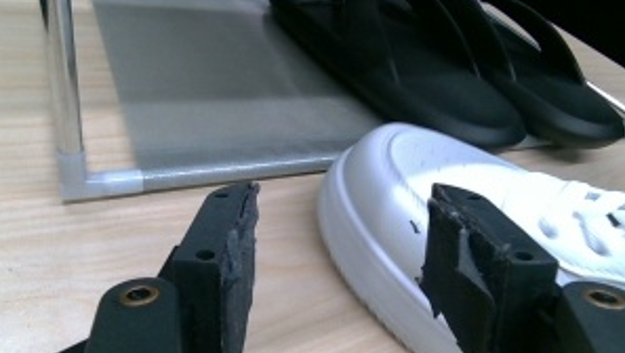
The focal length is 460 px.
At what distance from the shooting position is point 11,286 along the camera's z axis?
16.9 cm

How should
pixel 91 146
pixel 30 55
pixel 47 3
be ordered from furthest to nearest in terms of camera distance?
1. pixel 30 55
2. pixel 91 146
3. pixel 47 3

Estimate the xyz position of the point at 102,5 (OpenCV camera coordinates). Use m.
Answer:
(-0.160, -0.130, 0.347)

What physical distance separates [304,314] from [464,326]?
117 millimetres

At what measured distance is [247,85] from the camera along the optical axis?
31.1cm

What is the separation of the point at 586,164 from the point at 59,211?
35.8 centimetres

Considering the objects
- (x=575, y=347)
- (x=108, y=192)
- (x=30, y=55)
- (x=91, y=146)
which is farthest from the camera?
(x=30, y=55)

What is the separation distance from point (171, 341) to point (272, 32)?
0.353 metres

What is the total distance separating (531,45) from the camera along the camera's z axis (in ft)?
1.413

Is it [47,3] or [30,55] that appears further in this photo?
[30,55]

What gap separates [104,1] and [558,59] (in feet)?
1.232

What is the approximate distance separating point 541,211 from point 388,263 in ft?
0.198

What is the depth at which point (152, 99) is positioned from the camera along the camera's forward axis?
0.272 m

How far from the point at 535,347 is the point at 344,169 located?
146 mm

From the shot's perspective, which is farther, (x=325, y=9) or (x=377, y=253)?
(x=325, y=9)

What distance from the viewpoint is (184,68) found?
30.8 cm

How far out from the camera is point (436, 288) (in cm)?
9.5

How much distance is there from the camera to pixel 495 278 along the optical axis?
2.90 inches

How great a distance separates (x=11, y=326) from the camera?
6.21 inches

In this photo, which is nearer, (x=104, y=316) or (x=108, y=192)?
(x=104, y=316)

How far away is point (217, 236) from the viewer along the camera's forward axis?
8.0 centimetres

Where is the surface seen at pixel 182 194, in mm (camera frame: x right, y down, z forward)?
(-65, 9, 226)

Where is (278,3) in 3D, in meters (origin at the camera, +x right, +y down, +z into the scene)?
(-0.029, -0.148, 0.397)
